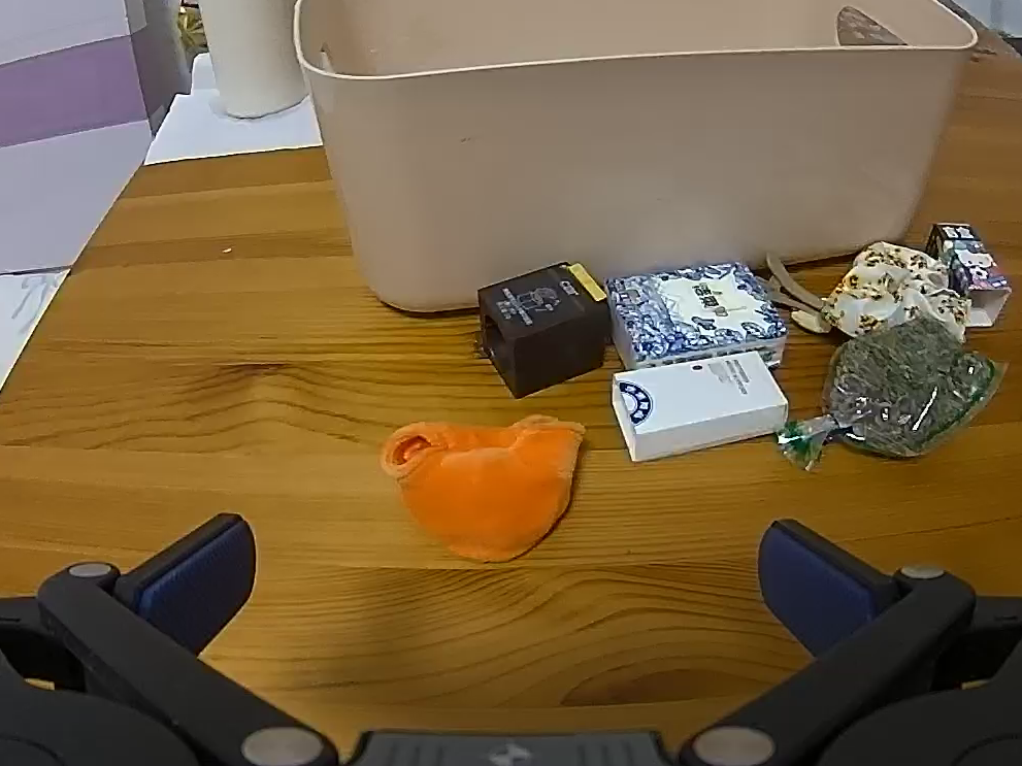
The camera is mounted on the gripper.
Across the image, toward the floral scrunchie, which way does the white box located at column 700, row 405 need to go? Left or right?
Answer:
right
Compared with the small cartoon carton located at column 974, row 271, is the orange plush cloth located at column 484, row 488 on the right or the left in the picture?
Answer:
left
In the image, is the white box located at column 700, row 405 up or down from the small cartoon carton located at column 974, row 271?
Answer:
down
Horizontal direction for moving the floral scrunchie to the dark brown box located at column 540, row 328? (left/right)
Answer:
left
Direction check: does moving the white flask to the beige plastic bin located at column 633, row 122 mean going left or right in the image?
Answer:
right
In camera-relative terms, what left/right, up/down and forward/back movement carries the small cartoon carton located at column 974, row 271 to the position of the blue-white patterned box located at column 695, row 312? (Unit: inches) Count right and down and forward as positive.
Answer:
[-5.6, 0.8, -0.6]
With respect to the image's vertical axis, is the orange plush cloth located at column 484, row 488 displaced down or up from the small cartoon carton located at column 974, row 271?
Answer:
down
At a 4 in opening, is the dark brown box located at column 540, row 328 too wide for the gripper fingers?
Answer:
No
